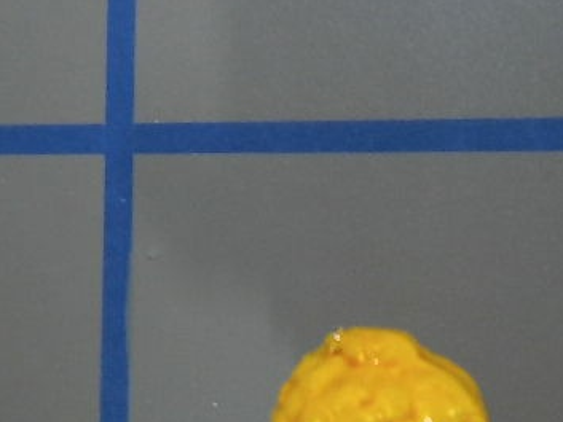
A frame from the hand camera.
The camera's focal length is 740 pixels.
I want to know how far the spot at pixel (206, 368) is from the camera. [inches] The estimated depth of the spot at pixel (206, 368) from the camera is 9.5 in.
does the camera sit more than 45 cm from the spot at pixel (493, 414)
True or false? False.
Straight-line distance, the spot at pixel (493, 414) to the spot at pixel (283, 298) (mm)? The 3D distance between the spot at pixel (493, 414) and the spot at pixel (283, 298) comes to 73 mm.
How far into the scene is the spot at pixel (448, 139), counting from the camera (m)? The distance between the lens and the spot at pixel (448, 139) is 0.223 m.
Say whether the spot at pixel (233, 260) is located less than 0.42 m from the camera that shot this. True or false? True.
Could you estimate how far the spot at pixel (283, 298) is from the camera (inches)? The spot at pixel (283, 298) sits 9.3 in from the camera.
